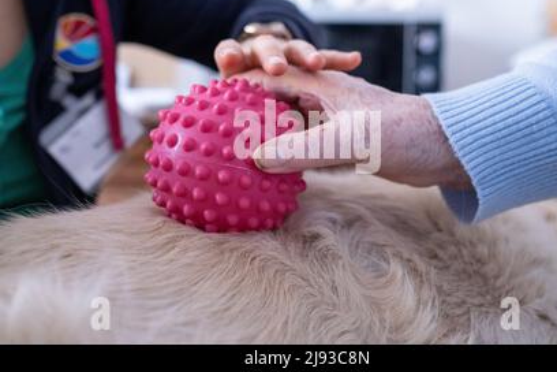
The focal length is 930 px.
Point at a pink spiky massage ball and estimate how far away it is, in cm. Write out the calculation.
Position in the image: (216, 164)
Opposite edges: (183, 96), (251, 230)
Span in pixels = √((251 - 183)² + (230 - 96)²) = 150 px
Real span ≈ 9.6 cm
Depth = focal length × real span / span in pixels = 930 × 9.6 / 150 = 59.5 cm
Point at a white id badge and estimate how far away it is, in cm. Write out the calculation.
Position in the image: (88, 141)
Opposite edges: (56, 160), (129, 115)
Span in pixels = √((129 - 56)² + (160 - 115)²) = 86 px
Real span ≈ 8.4 cm
Depth = focal length × real span / span in pixels = 930 × 8.4 / 86 = 90.8 cm
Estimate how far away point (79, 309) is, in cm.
52.0
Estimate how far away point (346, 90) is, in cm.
65.4
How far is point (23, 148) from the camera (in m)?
0.88
